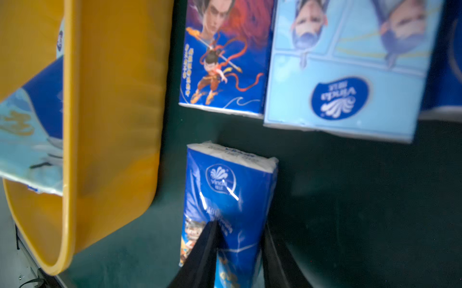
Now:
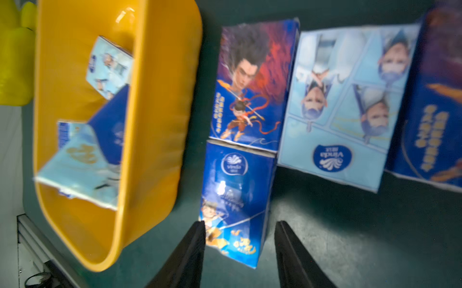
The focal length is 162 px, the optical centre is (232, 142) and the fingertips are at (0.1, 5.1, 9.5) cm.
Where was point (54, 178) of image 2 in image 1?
out of view
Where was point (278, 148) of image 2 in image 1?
[264, 102]
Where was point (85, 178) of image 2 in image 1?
[16, 153]
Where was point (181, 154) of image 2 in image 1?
[158, 133]
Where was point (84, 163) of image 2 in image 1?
[15, 134]
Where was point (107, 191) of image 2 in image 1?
[49, 171]
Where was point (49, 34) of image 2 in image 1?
out of view
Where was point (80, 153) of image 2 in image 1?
[9, 122]
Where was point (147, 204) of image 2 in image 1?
[113, 191]
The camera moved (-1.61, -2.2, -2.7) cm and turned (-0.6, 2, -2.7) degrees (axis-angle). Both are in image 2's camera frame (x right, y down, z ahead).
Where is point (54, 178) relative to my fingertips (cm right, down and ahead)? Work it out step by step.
In image 1: out of view, so can't triangulate
Depth ≈ 9.6 cm
Right of the camera = (x − centre x) × depth ÷ focal length = (54 − 232) × 9.6 ÷ 162 = -10.5 cm
Down from the camera = (y − centre y) × depth ÷ focal length = (178 − 142) × 9.6 ÷ 162 = 2.1 cm
From the fingertips = (right, down, depth) − fingertips = (-10.5, 2.1, 9.6) − (0.1, 5.1, 9.5) = (-10.6, -3.0, 0.1) cm
Is that point where the fingertips would close? no
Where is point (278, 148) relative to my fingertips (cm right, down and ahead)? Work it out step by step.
In image 1: (264, 102)
Lens distortion: small
Without the rotation = (264, 102) rotated by (0.6, -2, 2.7) degrees = (260, 102)
Shift in y = 102 − 148 = -46 px
Pixels from centre = 102 − 142 = -40 px
Depth = (focal length × move down − pixels from centre × move ahead) ÷ shift = (162 × (-2.2) − (-40) × (-2.7)) ÷ (-46) = (-356.4 − 108) ÷ (-46) = -464.4 ÷ (-46) = 10.1 cm
Right of the camera = (x − centre x) × depth ÷ focal length = (278 − 232) × 10.1 ÷ 162 = 2.9 cm
Down from the camera = (y − centre y) × depth ÷ focal length = (148 − 142) × 10.1 ÷ 162 = 0.4 cm
From the fingertips = (right, down, depth) − fingertips = (2.9, 0.4, 10.1) − (0.1, 5.1, 9.5) = (2.8, -4.7, 0.6) cm
Is that point where the fingertips would close? no
